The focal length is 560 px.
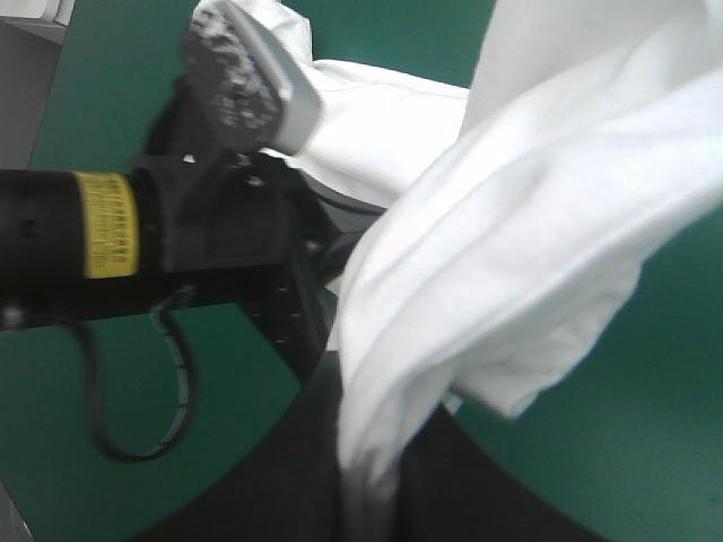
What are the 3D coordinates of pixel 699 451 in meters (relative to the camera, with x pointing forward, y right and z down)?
(0.238, 0.144, 0.088)

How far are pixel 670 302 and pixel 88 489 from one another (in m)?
0.521

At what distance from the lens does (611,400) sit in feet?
0.862

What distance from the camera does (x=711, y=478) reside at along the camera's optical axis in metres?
0.234

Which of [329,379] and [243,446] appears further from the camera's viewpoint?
[243,446]

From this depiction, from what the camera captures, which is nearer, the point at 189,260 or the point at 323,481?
the point at 323,481

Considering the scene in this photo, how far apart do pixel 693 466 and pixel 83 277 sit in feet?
0.836

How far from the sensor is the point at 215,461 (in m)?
0.424

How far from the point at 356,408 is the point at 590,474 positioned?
227 millimetres

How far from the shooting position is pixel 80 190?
7.61 inches

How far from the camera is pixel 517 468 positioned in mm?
284

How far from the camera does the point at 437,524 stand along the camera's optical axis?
62 millimetres

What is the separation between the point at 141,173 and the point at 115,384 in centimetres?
37.4

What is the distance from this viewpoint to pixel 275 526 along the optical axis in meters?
0.061

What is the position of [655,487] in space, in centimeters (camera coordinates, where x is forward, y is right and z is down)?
(24.7, 12.9, 10.6)

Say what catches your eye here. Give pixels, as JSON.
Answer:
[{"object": "cloth", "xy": [542, 226]}]

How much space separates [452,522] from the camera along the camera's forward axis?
0.062 metres

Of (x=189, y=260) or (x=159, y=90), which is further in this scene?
(x=159, y=90)
